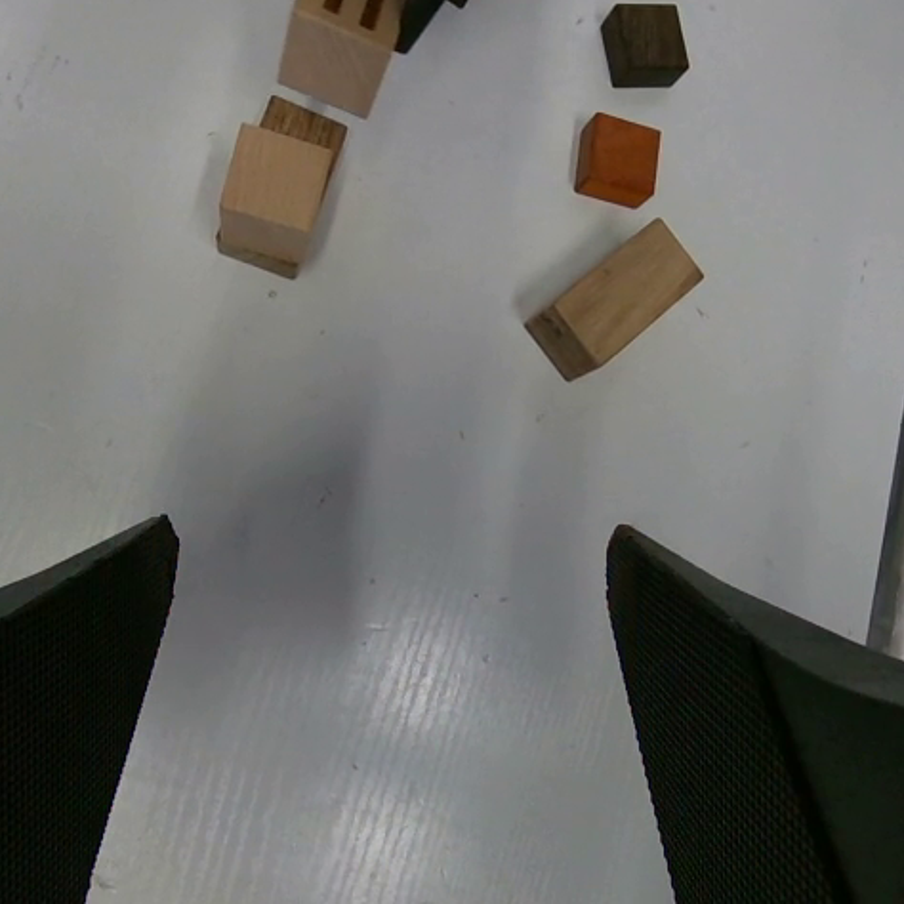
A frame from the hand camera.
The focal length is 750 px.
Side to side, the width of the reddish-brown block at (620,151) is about 1.3 inches.
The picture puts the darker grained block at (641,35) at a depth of 12.2 inches.
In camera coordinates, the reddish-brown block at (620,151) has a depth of 11.8 inches.
